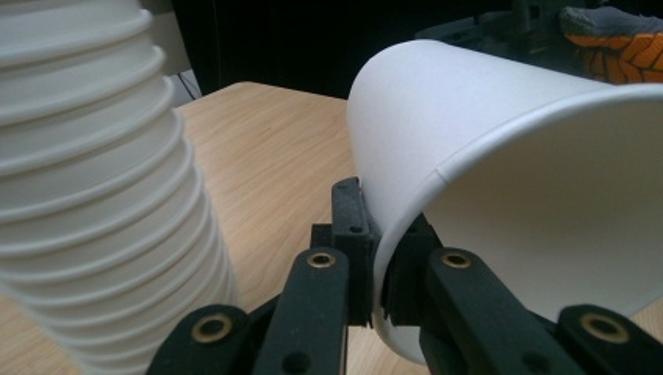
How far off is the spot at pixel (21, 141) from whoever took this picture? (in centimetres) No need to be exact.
Its depth is about 10 cm.
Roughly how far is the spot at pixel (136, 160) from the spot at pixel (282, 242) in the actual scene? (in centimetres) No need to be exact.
About 18 cm, straight-line.
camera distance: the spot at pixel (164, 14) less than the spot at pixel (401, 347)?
No.
